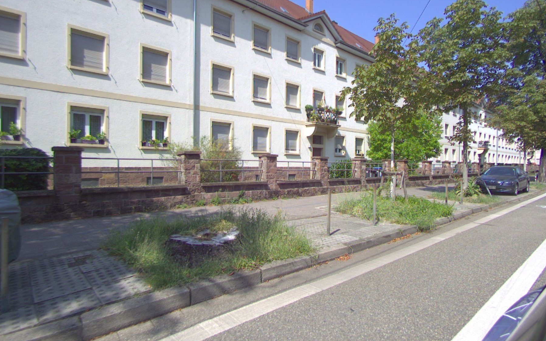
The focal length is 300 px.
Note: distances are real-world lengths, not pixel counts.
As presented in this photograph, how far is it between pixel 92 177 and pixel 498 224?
13992 millimetres

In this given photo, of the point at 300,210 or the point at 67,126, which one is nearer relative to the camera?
the point at 300,210

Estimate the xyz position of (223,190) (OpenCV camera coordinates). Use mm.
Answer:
(-1574, 608, 9549)

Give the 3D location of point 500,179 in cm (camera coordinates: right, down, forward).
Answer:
(1181, 44, 1592)

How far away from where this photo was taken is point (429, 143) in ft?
78.8

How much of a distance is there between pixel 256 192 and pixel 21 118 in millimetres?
8948

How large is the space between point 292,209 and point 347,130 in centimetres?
1695

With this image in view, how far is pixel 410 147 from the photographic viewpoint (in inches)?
1083

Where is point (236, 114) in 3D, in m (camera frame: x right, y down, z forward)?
(-2.06, -3.08, 17.06)

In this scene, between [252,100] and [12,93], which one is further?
[252,100]

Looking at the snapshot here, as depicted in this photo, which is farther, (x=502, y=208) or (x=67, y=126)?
(x=67, y=126)

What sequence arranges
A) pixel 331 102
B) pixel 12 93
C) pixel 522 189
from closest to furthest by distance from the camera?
1. pixel 12 93
2. pixel 522 189
3. pixel 331 102

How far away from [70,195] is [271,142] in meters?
12.9

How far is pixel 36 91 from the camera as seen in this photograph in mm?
11085

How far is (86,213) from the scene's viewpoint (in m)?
7.04

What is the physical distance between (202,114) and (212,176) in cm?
629

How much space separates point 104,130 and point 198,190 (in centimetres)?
652

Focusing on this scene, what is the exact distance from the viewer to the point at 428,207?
7.63 meters

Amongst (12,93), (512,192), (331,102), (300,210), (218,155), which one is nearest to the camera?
(300,210)

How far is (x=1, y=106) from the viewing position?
1061cm

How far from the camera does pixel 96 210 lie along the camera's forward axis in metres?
7.17

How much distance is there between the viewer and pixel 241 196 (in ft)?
32.7

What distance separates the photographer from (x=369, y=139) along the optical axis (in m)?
26.3
